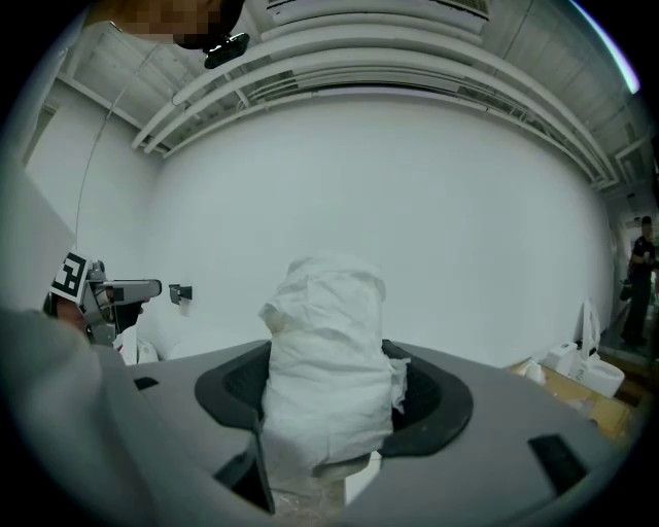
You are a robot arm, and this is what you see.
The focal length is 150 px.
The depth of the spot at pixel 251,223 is 88 centimeters.
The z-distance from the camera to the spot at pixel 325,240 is 79 centimeters.
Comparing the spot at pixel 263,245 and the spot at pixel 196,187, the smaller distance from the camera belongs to the spot at pixel 263,245.
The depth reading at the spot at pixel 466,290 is 65 centimeters.
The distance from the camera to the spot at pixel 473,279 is 65 centimeters.
